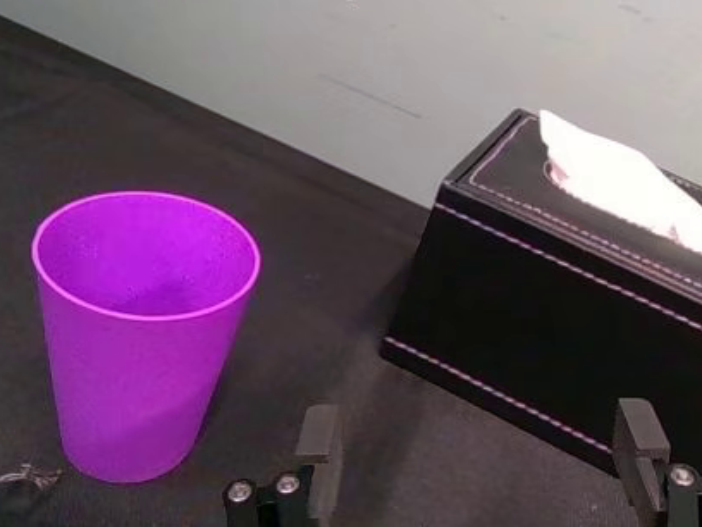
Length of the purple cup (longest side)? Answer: 9.5cm
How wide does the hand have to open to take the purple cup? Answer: 5.5cm
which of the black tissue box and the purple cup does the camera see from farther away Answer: the black tissue box
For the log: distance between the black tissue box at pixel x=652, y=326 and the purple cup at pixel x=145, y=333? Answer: 18.0cm
